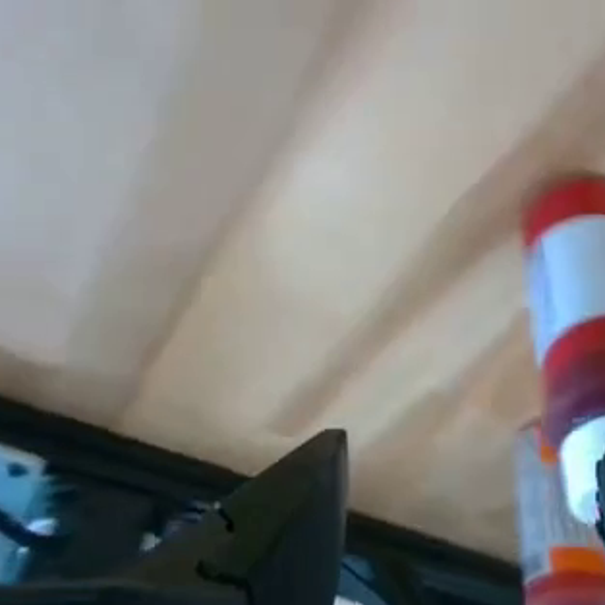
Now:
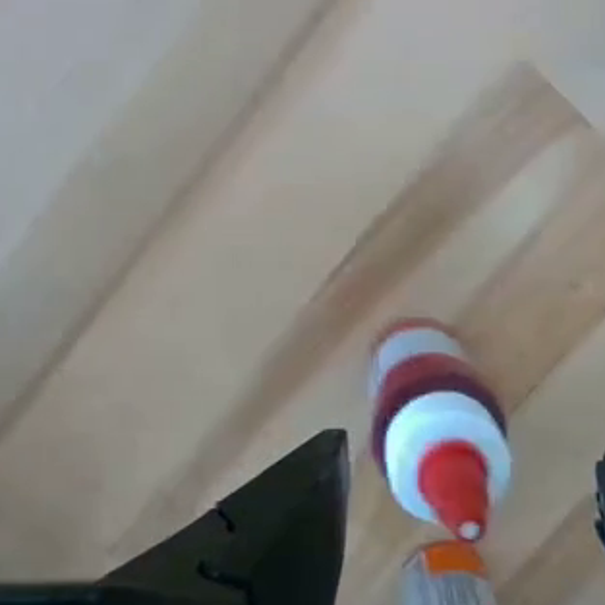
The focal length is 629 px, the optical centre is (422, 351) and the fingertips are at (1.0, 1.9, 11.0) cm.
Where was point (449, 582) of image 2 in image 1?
[557, 481]
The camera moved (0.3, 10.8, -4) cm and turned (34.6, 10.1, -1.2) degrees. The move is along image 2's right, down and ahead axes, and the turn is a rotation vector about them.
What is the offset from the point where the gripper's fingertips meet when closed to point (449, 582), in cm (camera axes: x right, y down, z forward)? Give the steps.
Match in image 1: (557, 481)
Lens distortion: small
Corrected for the turn = (557, 481) rotated by (-34.6, -10.1, 1.2) degrees = (463, 1000)
Parallax in y = 1000 - 582 = 418 px
Pixels from centre = 1000 - 351 = 649 px
Depth = (focal length * move down - pixels from centre * move ahead) / parallax = (629 * 10.8 - 649 * (-4)) / 418 = (6793.2 - (-2596)) / 418 = 9389.2 / 418 = 22.5 cm
Right of the camera = (x - centre x) * depth / focal length = (449 - 422) * 22.5 / 629 = 1.0 cm
Down from the camera = (y - centre y) * depth / focal length = (582 - 351) * 22.5 / 629 = 8.3 cm
Offset = (right, down, depth) - fingertips = (1.0, 8.3, 22.5) - (1.0, 1.9, 11.0) = (0.0, 6.4, 11.5) cm
Would closing now pinch that exact spot? no
